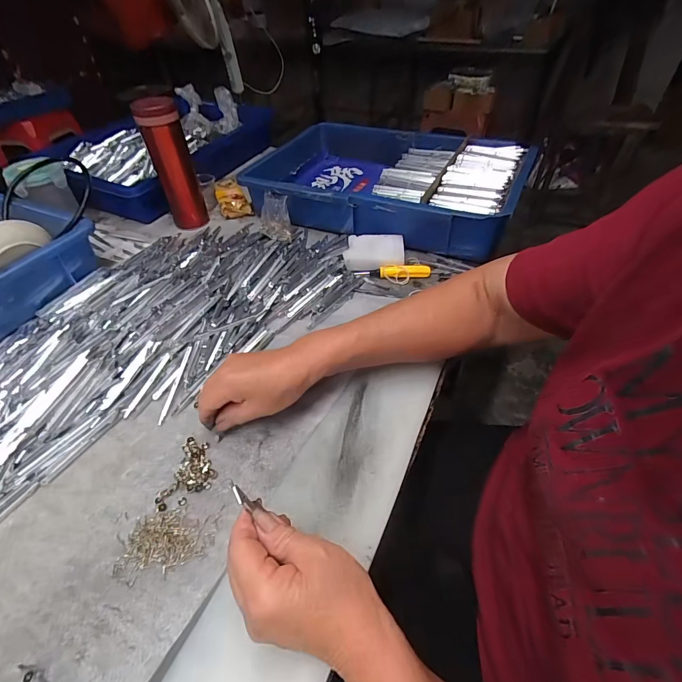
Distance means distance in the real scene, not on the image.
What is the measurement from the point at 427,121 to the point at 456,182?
43.08 inches

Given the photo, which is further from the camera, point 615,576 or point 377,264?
point 377,264

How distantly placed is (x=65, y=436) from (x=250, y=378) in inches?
7.79

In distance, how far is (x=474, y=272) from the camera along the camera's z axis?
346mm

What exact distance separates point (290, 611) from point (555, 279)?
0.29 m

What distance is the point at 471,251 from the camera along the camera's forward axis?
0.53 m

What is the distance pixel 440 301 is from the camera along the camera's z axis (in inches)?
13.52

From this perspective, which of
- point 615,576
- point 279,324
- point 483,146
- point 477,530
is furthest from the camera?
point 483,146

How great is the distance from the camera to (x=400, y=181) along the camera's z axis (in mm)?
598

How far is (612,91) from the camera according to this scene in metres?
1.41

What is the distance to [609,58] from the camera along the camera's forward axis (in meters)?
1.36

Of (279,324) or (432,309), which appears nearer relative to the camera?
(432,309)

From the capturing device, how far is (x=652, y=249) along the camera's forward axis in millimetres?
201

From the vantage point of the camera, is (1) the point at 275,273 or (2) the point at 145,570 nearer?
(2) the point at 145,570

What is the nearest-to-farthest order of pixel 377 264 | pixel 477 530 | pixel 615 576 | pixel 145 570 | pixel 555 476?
pixel 615 576 → pixel 555 476 → pixel 145 570 → pixel 477 530 → pixel 377 264

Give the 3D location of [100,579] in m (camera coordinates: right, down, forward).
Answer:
(-0.181, 0.180, 0.281)

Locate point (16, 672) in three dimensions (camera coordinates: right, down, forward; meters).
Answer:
(-0.213, 0.217, 0.245)

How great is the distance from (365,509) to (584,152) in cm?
192.6

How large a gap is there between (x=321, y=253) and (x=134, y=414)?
31.6cm

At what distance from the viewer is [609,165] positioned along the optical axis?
159.4cm

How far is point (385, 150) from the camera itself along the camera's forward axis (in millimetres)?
719

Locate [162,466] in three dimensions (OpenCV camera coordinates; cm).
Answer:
(-16.5, 11.5, 34.4)

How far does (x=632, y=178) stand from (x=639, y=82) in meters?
0.37
